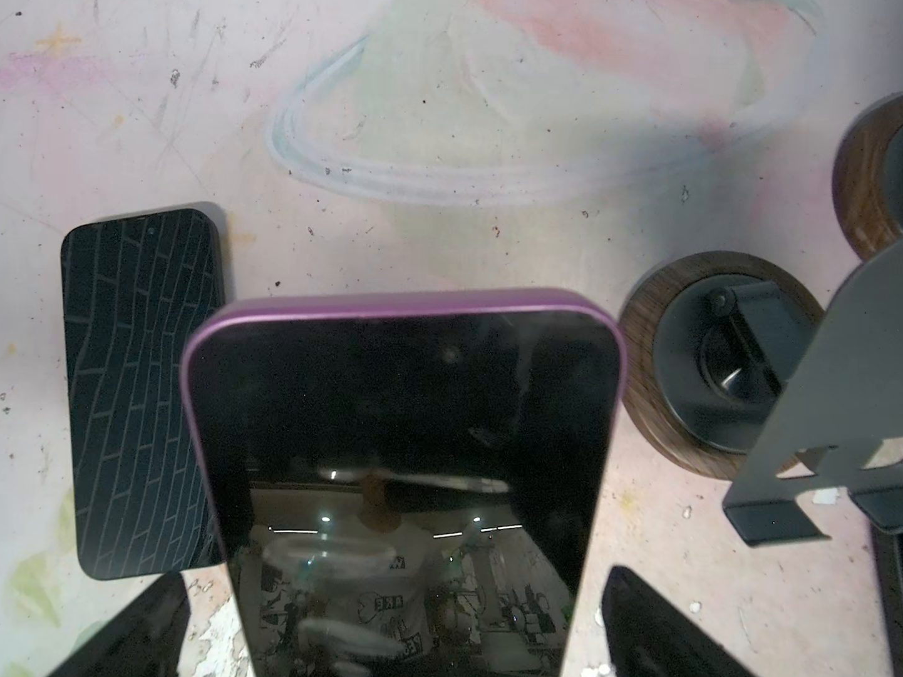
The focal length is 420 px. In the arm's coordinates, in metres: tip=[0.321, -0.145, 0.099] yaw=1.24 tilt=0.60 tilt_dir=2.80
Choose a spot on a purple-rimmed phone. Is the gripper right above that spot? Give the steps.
Purple-rimmed phone: at (402, 453)
Where the gripper would land: (388, 589)
Gap right in the picture ≈ 0.003 m
Gap up in the picture ≈ 0.029 m
Picture right, in the arm's axes = (cos(yaw), sin(yaw)) = (cos(1.24), sin(1.24)) = (0.325, 0.946)
Picture up, in the arm's axes = (-sin(yaw), cos(yaw)) = (-0.946, 0.325)
Move = gap right · picture right + gap up · picture up = 0.003 · (0.325, 0.946) + 0.029 · (-0.946, 0.325) = (-0.026, 0.012) m
Target = tip + move = (0.321, -0.145) + (-0.026, 0.012) = (0.295, -0.133) m
Length of the move = √((-0.026)² + 0.012²) = 0.029 m
Lined up (within 0.02 m)? 0.029 ≥ 0.02, so no
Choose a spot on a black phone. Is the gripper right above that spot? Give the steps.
Black phone: at (143, 389)
Where the gripper would land: (388, 589)
Gap right in the picture ≈ -0.110 m
Gap up in the picture ≈ 0.046 m
Picture right, in the arm's axes = (cos(yaw), sin(yaw)) = (cos(1.24), sin(1.24)) = (0.325, 0.946)
Picture up, in the arm's axes = (-sin(yaw), cos(yaw)) = (-0.946, 0.325)
Move = gap right · picture right + gap up · picture up = -0.110 · (0.325, 0.946) + 0.046 · (-0.946, 0.325) = (-0.079, -0.089) m
Target = tip + move = (0.321, -0.145) + (-0.079, -0.089) = (0.242, -0.234) m
Length of the move = √((-0.079)² + (-0.089)²) = 0.119 m
Lined up (within 0.02 m)? 0.119 ≥ 0.02, so no
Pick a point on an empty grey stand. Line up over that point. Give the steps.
Empty grey stand: at (873, 375)
Where the gripper would land: (388, 589)
Gap right in the picture ≈ 0.136 m
Gap up in the picture ≈ 0.045 m
Picture right, in the arm's axes = (cos(yaw), sin(yaw)) = (cos(1.24), sin(1.24)) = (0.325, 0.946)
Picture up, in the arm's axes = (-sin(yaw), cos(yaw)) = (-0.946, 0.325)
Move = gap right · picture right + gap up · picture up = 0.136 · (0.325, 0.946) + 0.045 · (-0.946, 0.325) = (0.002, 0.143) m
Target = tip + move = (0.321, -0.145) + (0.002, 0.143) = (0.323, -0.002) m
Length of the move = √(0.002² + 0.143²) = 0.143 m
Already lined up (within 0.02 m)? 0.143 ≥ 0.02, so no
